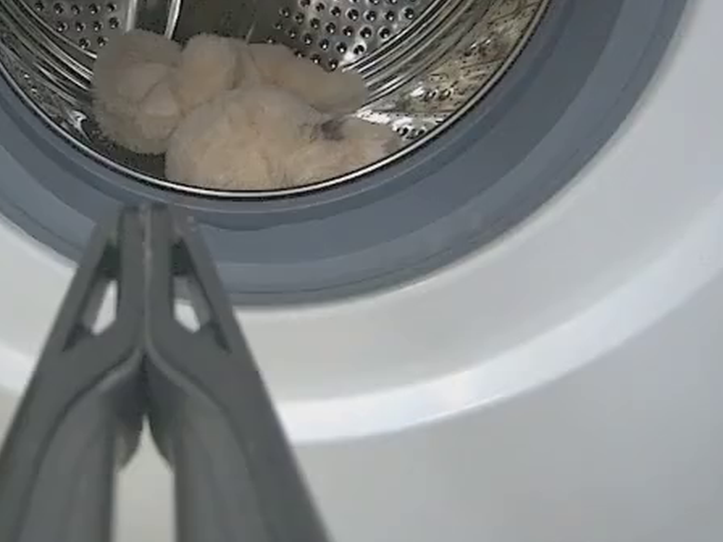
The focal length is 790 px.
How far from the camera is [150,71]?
1.889 feet

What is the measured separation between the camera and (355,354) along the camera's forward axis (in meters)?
0.45

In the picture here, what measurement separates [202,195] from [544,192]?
0.19 meters

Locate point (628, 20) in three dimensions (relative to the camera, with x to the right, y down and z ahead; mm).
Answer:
(108, -105, 354)

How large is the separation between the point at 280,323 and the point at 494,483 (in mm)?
160

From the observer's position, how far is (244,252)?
0.42 m

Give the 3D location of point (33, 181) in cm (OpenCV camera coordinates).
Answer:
(-15.6, -4.1, 35.4)

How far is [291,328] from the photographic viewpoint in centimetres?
43.1

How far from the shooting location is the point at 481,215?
1.313 ft

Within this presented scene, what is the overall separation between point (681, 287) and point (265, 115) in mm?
265

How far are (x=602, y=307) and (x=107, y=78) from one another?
0.38m

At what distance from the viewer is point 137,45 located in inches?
23.33

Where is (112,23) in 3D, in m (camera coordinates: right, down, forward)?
(-0.189, -0.189, 0.569)

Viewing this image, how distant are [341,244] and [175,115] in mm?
205

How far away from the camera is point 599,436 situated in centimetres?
48.0

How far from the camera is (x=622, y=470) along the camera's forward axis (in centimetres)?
50.1

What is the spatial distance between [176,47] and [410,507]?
36.4 centimetres

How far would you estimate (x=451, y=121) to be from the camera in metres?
0.45
